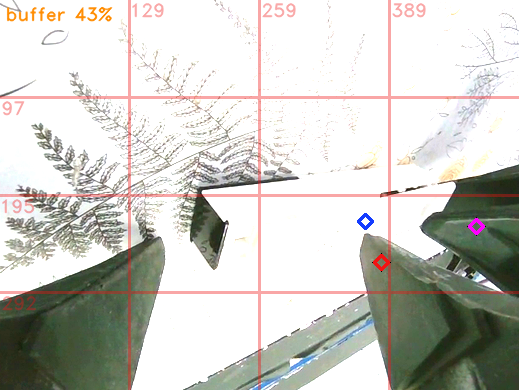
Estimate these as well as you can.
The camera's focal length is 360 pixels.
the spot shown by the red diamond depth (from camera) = 12.1 cm
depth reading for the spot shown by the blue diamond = 17.8 cm
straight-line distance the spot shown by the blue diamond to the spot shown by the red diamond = 5.9 cm
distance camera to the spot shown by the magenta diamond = 19.9 cm
